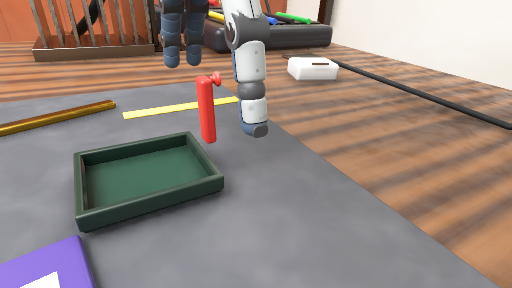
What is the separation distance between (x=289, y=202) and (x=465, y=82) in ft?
2.05

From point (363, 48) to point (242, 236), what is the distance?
1.39 metres

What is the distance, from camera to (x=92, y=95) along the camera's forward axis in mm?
404

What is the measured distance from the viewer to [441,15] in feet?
3.40

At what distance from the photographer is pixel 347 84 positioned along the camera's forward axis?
563 mm

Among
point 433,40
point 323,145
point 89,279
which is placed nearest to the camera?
point 89,279

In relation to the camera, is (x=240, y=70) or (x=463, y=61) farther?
(x=463, y=61)

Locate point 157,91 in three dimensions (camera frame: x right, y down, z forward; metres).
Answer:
(-0.153, -0.082, 0.432)

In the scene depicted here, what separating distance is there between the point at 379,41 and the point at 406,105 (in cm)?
95.1

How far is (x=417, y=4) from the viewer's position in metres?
1.10

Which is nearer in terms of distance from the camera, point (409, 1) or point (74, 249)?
point (74, 249)

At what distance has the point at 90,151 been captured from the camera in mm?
238

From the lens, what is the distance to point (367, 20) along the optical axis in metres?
1.31

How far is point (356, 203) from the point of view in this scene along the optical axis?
0.23 meters

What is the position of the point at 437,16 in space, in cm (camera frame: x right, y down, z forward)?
(68.6, -48.2, 104.9)

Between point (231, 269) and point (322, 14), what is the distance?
153.6 centimetres

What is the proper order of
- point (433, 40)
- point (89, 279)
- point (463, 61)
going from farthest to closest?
point (433, 40) → point (463, 61) → point (89, 279)

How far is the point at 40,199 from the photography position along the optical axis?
214 millimetres

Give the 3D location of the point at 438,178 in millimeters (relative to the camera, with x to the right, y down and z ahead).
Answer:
(191, 36, 290)

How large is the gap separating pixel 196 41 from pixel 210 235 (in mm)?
184

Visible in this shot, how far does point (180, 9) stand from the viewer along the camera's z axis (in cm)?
23.9

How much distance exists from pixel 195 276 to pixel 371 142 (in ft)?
0.90
